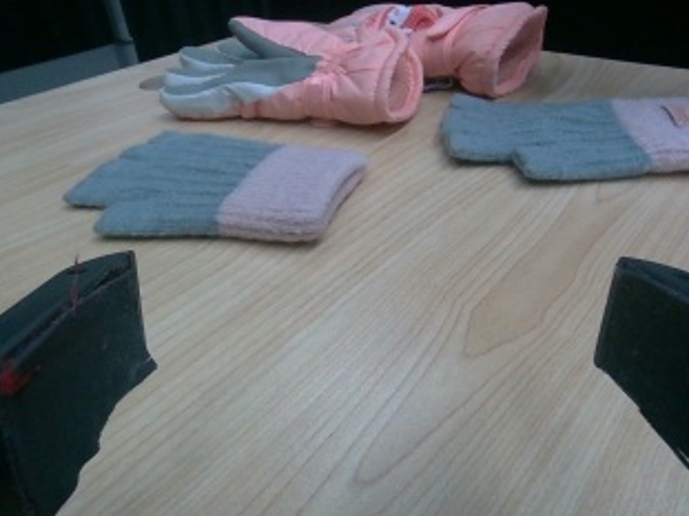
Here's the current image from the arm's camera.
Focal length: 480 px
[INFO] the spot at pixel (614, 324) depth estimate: 8.8 centimetres.
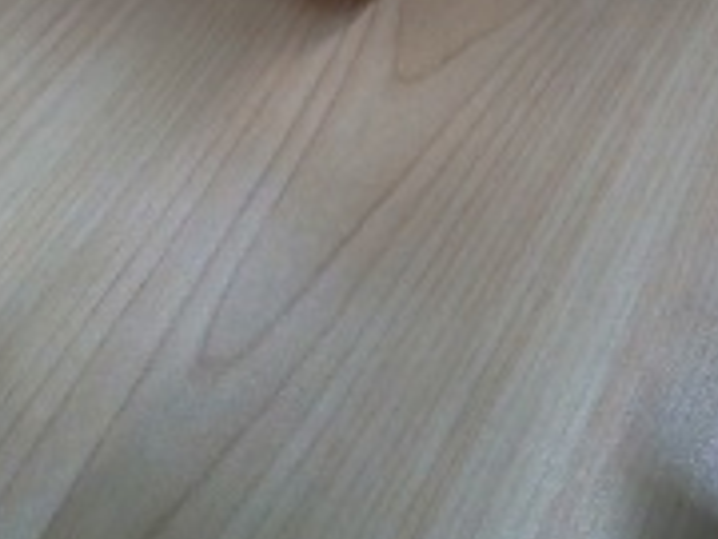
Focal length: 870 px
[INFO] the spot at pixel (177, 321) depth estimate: 12.1 centimetres.
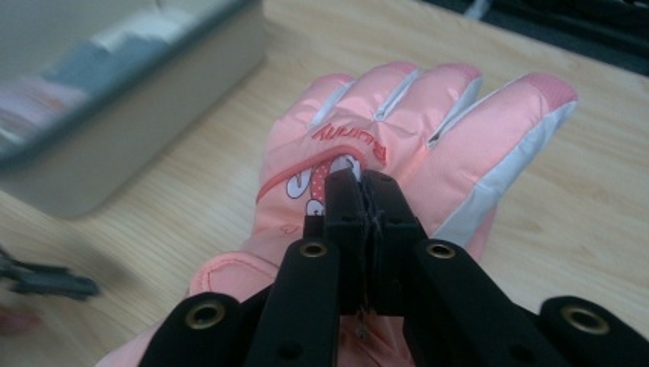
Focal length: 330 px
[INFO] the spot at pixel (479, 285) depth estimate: 6.1 centimetres.
